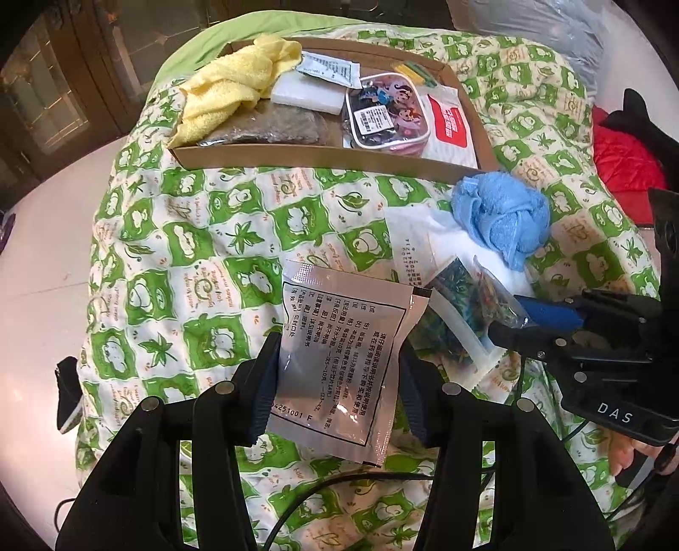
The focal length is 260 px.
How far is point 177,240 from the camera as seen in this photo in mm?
168

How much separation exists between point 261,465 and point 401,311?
125 millimetres

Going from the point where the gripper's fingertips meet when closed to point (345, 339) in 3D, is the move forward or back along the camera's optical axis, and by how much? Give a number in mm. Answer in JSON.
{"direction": "back", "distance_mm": 23}

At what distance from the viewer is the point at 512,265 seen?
18.9 cm

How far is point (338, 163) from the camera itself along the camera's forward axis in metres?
0.206

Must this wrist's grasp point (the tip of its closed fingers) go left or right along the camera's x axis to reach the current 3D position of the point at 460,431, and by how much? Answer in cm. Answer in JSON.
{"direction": "right", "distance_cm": 3.4}

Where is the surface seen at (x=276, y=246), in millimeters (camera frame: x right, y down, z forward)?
(-43, -22, 187)

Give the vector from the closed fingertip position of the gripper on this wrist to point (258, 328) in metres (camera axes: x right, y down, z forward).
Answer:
(-0.050, -0.002, 0.032)

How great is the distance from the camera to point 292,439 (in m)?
0.094

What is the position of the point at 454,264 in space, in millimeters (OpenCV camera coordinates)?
(89, -9, 184)

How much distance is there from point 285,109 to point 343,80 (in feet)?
0.205

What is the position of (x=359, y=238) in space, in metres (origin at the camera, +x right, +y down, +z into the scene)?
(0.018, -0.029, 0.200)

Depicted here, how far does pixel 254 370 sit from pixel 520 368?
17.5 centimetres

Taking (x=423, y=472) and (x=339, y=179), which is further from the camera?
(x=339, y=179)

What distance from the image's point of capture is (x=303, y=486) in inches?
5.23

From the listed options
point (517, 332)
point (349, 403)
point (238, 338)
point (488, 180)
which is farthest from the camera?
point (488, 180)

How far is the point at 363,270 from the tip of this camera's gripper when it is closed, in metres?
0.075

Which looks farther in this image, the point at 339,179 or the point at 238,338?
the point at 339,179

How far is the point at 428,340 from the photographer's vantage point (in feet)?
0.540

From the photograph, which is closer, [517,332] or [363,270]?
[517,332]

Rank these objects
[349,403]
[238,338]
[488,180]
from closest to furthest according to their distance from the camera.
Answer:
[349,403] → [238,338] → [488,180]

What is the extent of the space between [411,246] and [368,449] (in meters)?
0.152

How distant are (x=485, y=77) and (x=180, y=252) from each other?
43.3 cm

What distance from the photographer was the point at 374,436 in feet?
0.309

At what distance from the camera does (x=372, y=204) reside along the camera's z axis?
0.209 m

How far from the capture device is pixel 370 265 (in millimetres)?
193

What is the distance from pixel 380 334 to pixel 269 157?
0.546ft
